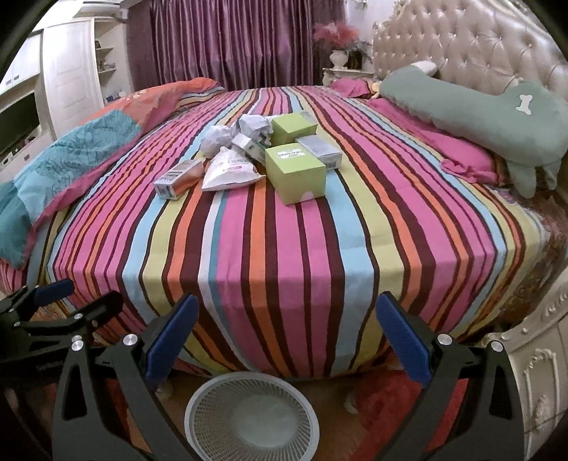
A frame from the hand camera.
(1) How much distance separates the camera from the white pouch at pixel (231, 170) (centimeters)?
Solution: Approximately 28.9 centimeters.
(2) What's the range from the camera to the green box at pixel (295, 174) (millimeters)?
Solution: Around 247 millimeters.
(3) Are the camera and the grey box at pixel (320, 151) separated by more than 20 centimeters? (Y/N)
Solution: Y.
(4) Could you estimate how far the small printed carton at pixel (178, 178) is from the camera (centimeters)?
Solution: It's about 28.7 centimeters away.
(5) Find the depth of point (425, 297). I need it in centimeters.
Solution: About 21.7 centimeters.
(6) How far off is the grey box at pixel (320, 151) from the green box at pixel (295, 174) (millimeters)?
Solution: Best guess: 103 millimeters.
